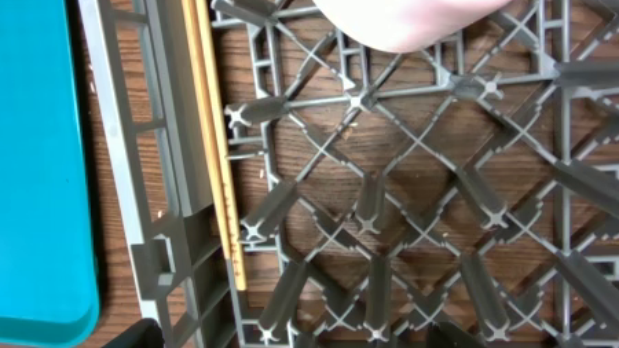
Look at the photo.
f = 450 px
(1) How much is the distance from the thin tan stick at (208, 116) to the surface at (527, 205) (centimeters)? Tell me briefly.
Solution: Estimated: 19.0 centimeters.
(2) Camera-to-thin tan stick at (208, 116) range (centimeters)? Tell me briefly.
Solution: 26.3 centimeters.
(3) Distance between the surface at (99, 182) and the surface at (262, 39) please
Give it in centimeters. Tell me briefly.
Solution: They're about 16.0 centimeters apart.
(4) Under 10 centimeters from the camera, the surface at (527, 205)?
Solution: No
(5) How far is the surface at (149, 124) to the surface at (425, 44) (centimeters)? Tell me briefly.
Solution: Straight line: 13.6 centimeters.
